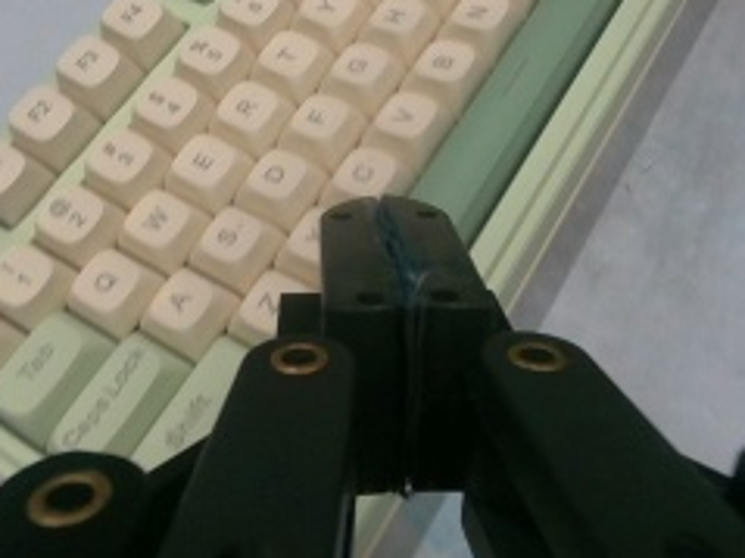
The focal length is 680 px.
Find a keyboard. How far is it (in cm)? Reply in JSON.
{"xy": [322, 67], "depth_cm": 17.7}
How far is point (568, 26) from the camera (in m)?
0.168
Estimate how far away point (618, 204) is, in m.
0.175
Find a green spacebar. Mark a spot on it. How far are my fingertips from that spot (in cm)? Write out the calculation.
Where the fingertips would meet: at (373, 270), depth ≈ 10.8 cm
Green spacebar: at (490, 135), depth ≈ 15.7 cm
Ahead = object depth − fingertip depth = 15.7 − 10.8 = 4.9 cm
Right of the fingertips ≈ 2.9 cm
Down from the fingertips ≈ -3.4 cm
Straight-line distance = √(ahead² + right² + down²) = √(4.9² + 2.9² + (-3.4)²) = 6.6 cm
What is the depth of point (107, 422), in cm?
14.0
